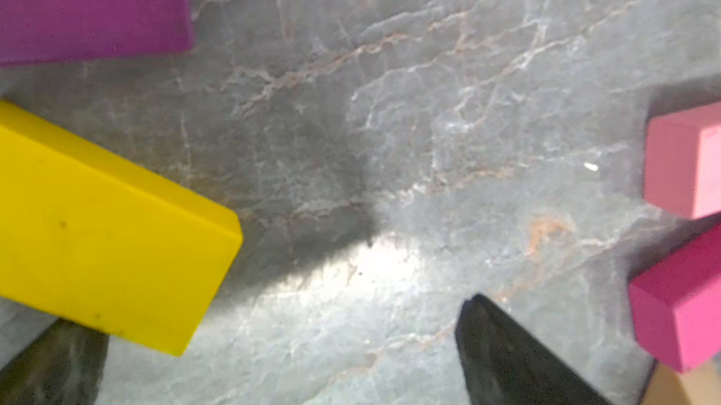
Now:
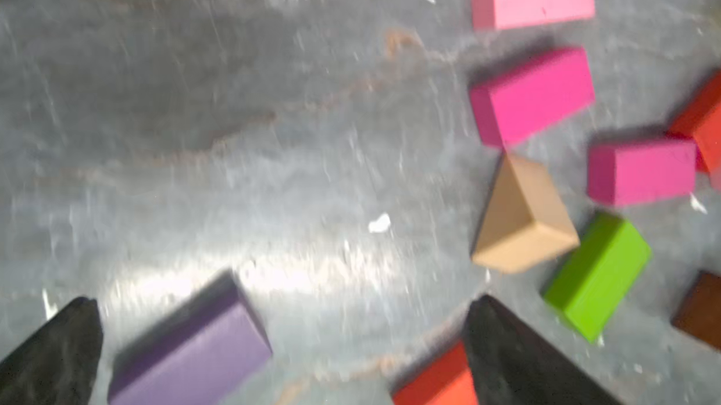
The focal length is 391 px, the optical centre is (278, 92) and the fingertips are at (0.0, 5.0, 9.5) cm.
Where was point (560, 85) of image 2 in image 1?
out of view
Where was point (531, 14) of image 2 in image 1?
out of view
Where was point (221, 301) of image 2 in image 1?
out of view
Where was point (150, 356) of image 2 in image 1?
out of view
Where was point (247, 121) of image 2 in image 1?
[336, 375]
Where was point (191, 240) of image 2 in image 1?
out of view
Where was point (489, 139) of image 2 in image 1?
[651, 344]
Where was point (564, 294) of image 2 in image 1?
out of view
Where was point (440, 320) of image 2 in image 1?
out of view
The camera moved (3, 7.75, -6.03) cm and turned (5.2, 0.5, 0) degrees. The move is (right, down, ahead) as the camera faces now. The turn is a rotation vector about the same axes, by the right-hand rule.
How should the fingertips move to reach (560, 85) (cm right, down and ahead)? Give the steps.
In image 1: out of view, so can't triangulate
Estimated depth ≈ 19.3 cm
Right of the camera = (x - centre x) × depth / focal length = (560 - 278) × 19.3 / 391 = 13.9 cm
Down from the camera = (y - centre y) × depth / focal length = (85 - 92) × 19.3 / 391 = -0.3 cm
From the fingertips = (right, down, depth) - fingertips = (13.9, -0.3, 19.3) - (0.0, 5.0, 9.5) = (13.9, -5.3, 9.8) cm
Would the fingertips close on that exact spot? no
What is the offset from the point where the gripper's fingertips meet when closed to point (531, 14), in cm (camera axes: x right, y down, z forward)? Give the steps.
In image 1: out of view, so can't triangulate
Estimated depth ≈ 18.7 cm
Right of the camera ≈ 12.1 cm
Down from the camera ≈ -3.5 cm
From the fingertips = (right, down, depth) - fingertips = (12.1, -3.5, 18.7) - (0.0, 5.0, 9.5) = (12.1, -8.5, 9.2) cm
Would the fingertips close on that exact spot? no
